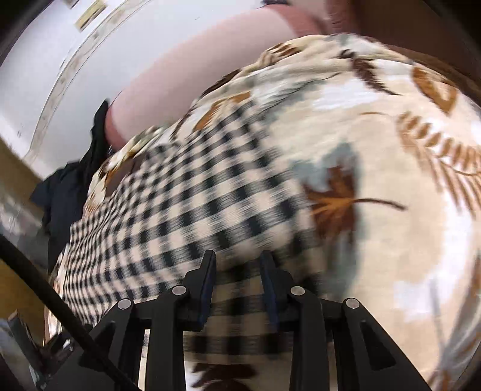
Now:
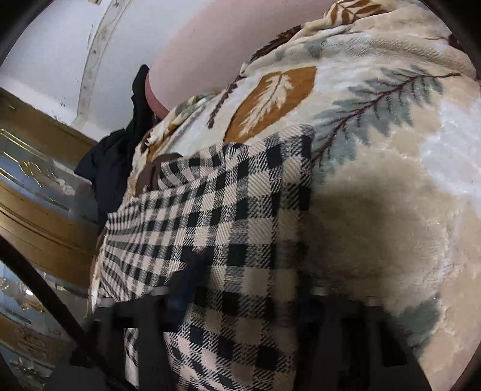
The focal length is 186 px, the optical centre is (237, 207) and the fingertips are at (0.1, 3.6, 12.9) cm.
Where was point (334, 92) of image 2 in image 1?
[261, 100]
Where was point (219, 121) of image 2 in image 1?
[182, 135]
